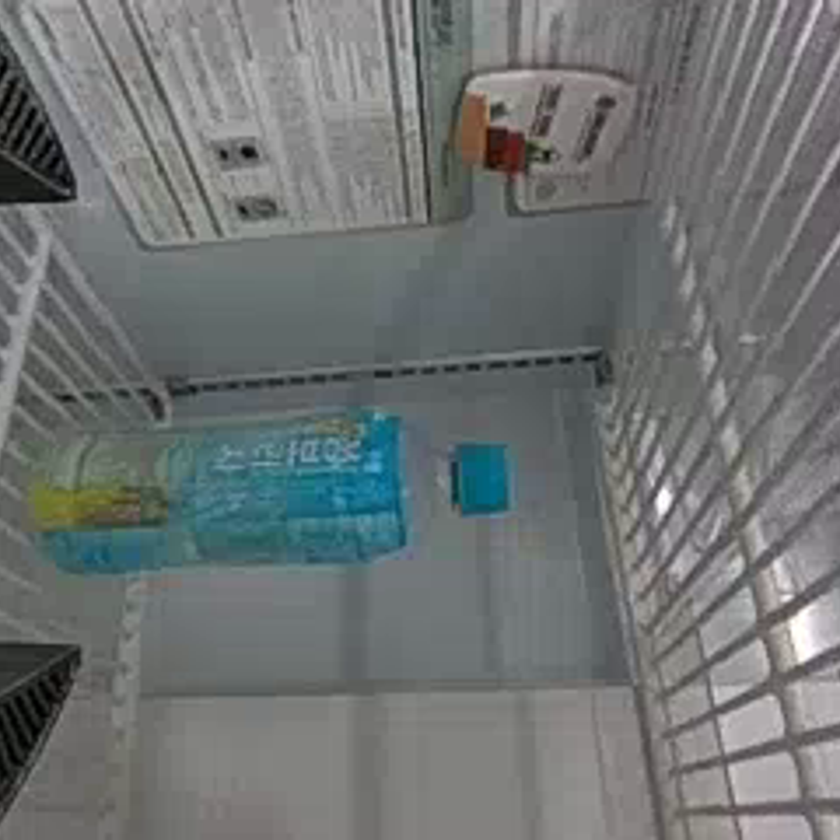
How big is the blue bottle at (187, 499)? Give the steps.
Physical span ~ 15.8 cm
Edges: (29, 513), (399, 482)
Span in pixels = sqrt((399 - 29)**2 + (513 - 482)**2) = 371 px
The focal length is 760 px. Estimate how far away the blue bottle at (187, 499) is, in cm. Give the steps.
Depth = focal length * physical span / span in pixels = 760 * 15.8 / 371 = 32.4 cm
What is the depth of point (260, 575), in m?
0.47
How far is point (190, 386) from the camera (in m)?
0.49
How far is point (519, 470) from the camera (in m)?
0.47
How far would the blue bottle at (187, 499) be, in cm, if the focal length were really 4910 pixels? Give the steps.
Depth = focal length * physical span / span in pixels = 4910 * 15.8 / 371 = 209.1 cm
